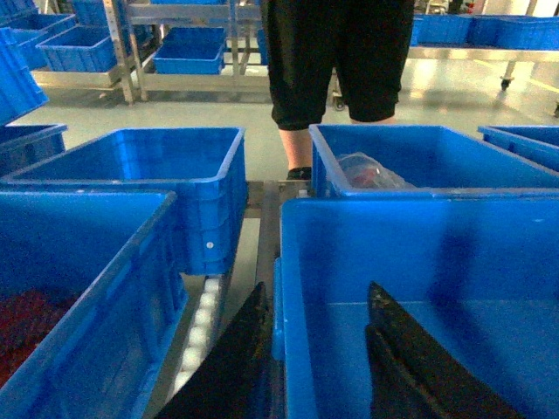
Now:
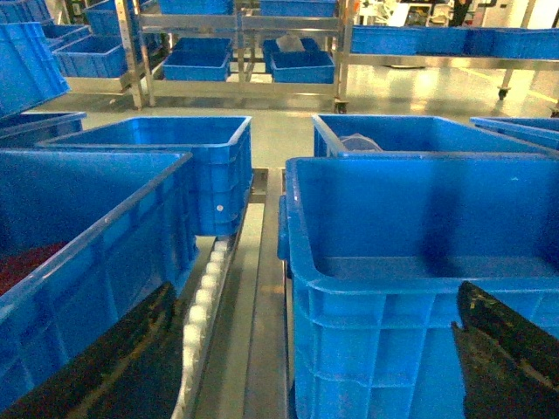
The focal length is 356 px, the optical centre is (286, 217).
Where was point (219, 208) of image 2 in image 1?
[209, 245]
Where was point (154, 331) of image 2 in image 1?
on the gripper
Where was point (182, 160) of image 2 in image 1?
[165, 204]
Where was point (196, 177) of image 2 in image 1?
[182, 214]
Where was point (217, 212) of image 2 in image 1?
[206, 250]
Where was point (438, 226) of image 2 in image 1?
[450, 270]
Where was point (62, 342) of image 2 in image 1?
out of view
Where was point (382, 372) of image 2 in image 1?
out of view
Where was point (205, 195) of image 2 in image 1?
[193, 233]
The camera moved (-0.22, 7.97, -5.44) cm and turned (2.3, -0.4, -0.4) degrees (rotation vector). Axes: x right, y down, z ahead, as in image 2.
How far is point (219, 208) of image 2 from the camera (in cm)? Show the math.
Match in image 1: (209, 245)
Lens distortion: small
With the camera's turn undone = (209, 245) rotated by (-2.3, 0.4, 0.4) degrees = (211, 259)
Parallax in y = 259 - 208 = 51 px
Pixels from centre = 259 - 217 = 42 px
Depth = (focal length · move down - pixels from centre · move ahead) / parallax = (356 · 7.97 - 42 · (-5.44)) / 51 = (2837.32 - (-228.48)) / 51 = 3065.8 / 51 = 60.1 cm
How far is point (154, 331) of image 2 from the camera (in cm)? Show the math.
Match in image 1: it moves with the camera, so can't triangulate
Estimated depth ≈ 8.2 cm
